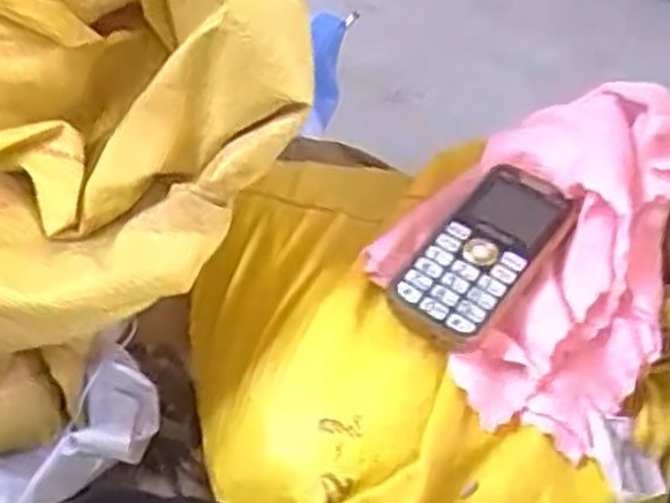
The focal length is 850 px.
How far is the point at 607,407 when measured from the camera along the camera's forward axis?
1.516 ft

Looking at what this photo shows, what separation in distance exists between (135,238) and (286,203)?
12.9 cm

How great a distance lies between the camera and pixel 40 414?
52.6 centimetres

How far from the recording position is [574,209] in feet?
1.648

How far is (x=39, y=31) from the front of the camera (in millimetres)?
442

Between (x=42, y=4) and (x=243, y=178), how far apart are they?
141mm

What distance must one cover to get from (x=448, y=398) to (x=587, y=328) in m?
0.094

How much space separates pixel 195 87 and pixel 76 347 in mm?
182

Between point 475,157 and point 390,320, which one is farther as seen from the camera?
point 475,157

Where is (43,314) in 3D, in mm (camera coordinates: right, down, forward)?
(-139, 30, 400)

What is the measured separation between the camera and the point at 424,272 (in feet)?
1.543

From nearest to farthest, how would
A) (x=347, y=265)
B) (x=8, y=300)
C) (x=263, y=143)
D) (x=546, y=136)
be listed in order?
(x=8, y=300) → (x=263, y=143) → (x=347, y=265) → (x=546, y=136)

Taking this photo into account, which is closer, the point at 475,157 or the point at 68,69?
the point at 68,69

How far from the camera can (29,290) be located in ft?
1.331

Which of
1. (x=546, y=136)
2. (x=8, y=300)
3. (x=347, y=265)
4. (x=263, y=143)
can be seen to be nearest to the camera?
(x=8, y=300)

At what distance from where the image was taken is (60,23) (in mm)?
449

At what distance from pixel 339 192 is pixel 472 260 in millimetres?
115

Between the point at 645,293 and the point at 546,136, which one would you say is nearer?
the point at 645,293

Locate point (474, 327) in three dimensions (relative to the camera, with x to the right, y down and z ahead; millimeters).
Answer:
(75, 41, 458)

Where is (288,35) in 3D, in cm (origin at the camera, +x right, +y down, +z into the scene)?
(-2.2, -10.1, 39.7)

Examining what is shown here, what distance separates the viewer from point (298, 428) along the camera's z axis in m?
0.439

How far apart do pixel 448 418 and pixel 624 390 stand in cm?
10.7

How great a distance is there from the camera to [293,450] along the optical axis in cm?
43.7
